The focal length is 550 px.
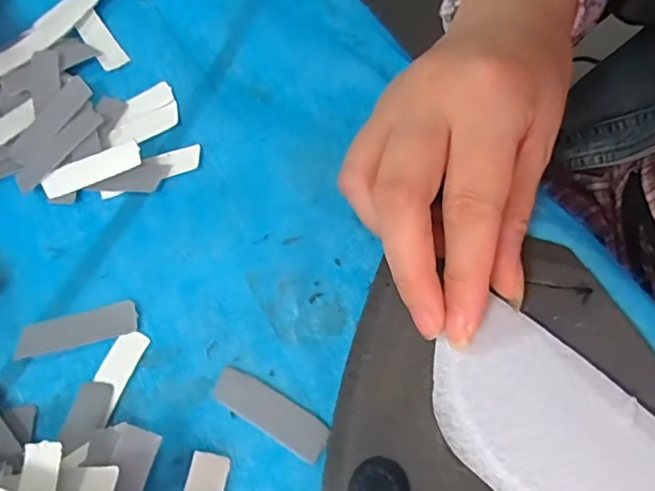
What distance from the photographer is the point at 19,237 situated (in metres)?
0.237

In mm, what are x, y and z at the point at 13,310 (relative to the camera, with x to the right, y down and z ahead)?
(-126, 26, 222)

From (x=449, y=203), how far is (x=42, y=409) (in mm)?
165

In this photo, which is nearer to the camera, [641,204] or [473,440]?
[473,440]

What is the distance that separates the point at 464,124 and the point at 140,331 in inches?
5.61

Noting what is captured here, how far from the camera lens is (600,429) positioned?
176 millimetres

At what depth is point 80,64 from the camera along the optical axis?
273 mm

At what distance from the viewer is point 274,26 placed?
27.6cm

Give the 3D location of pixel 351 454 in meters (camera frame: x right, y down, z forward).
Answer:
(0.008, 0.069, 0.182)

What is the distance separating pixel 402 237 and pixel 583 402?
8.0cm

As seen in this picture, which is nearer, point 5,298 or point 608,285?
point 608,285

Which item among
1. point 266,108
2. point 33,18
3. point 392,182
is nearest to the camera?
point 392,182

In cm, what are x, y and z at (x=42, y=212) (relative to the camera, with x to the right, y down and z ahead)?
(-12.5, -1.5, 24.2)

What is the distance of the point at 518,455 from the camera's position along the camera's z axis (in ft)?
0.570

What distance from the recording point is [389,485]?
17.4 centimetres

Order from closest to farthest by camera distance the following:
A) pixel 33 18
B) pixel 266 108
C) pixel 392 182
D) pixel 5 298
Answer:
pixel 392 182 < pixel 5 298 < pixel 266 108 < pixel 33 18

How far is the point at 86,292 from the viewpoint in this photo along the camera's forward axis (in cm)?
22.2

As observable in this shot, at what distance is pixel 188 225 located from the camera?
0.755 feet

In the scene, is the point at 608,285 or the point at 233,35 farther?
the point at 233,35

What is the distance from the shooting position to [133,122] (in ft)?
0.845

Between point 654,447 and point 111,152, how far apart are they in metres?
0.236

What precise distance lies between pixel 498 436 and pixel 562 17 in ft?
0.547

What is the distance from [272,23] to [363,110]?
74 mm
